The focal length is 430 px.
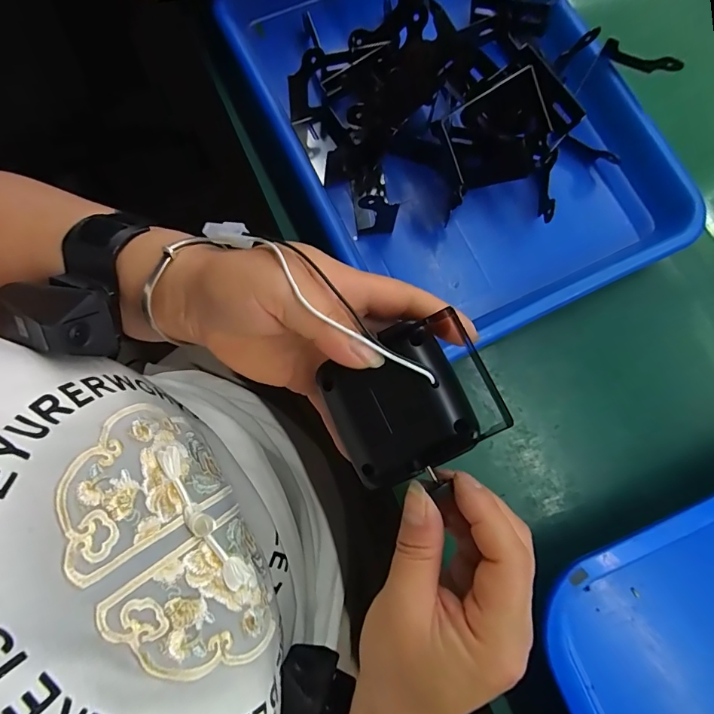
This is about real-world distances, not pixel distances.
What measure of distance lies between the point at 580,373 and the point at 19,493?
0.320m

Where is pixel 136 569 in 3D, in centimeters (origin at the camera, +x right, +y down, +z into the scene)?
(-9.5, 9.2, 18.7)

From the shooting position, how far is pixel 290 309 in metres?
0.189

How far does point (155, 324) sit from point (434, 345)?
0.149 metres

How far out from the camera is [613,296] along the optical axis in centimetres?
31.8

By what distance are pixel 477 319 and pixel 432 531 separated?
157 mm

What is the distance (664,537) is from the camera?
23.8 cm

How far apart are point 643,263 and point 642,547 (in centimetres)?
17.9

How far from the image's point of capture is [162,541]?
0.200 m

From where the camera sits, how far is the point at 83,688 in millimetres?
150

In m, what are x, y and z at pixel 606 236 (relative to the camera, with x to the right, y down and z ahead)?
(0.186, -0.089, 0.321)

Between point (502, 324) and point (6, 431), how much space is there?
0.848 ft

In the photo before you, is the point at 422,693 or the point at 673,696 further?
the point at 673,696

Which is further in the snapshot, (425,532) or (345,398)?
(345,398)

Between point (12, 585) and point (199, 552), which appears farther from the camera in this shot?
point (199, 552)

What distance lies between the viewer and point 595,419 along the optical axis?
295mm

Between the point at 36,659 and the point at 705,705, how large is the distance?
1.172ft

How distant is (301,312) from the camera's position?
190 millimetres

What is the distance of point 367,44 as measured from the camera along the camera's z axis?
1.019 feet

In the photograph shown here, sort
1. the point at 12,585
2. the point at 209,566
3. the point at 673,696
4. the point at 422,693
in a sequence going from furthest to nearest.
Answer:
the point at 673,696 → the point at 209,566 → the point at 422,693 → the point at 12,585

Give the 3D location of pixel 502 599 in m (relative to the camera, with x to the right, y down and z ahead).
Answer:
(0.057, 0.095, 0.169)

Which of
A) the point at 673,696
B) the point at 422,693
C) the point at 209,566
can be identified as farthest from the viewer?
the point at 673,696

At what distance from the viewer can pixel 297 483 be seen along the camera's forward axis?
0.365 meters
